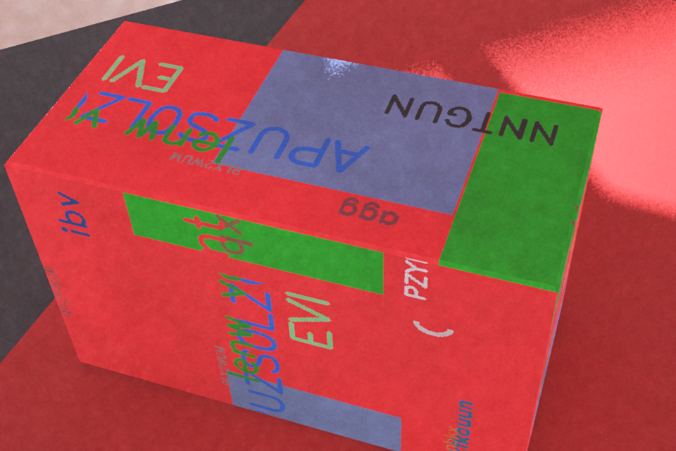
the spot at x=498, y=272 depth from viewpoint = 0.196 metres
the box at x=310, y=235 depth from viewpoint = 0.206 metres
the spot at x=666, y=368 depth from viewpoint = 0.273 metres
